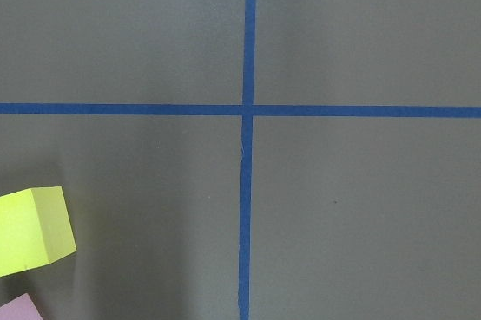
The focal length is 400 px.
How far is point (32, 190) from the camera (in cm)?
32.1
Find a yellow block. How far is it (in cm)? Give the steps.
Location: (18, 231)
Endpoints: (9, 194), (28, 268)
Apparent size = √((28 − 9)² + (268 − 194)²) = 76 px
Real size ≈ 6.1 cm
Distance from the camera = focal length × real size / apparent size = 400 × 6.1 / 76 = 32.1 cm
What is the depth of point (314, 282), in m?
0.364
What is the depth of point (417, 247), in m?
0.360
